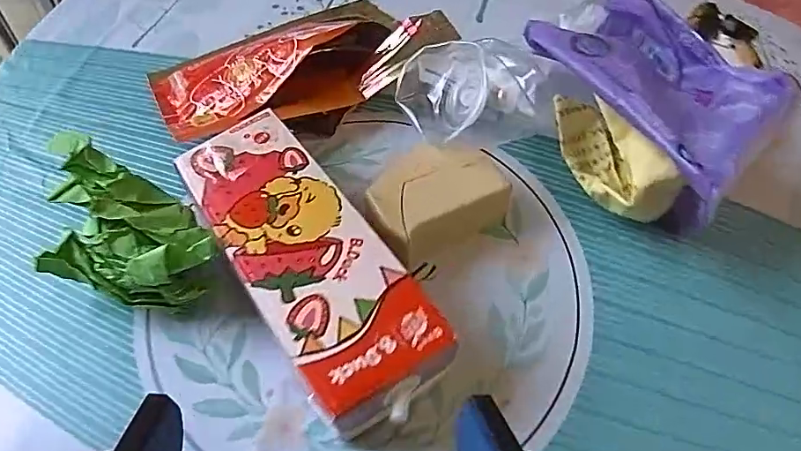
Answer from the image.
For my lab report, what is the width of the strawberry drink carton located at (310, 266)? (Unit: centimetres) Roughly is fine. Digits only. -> 5
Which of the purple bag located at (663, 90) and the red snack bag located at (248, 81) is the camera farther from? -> red snack bag
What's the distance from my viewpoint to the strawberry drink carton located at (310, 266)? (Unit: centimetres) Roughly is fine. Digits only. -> 19
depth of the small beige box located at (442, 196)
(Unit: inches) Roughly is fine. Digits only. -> 8
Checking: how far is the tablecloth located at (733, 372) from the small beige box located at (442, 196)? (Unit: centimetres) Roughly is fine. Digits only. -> 15
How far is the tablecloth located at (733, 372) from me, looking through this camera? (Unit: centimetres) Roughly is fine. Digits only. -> 18
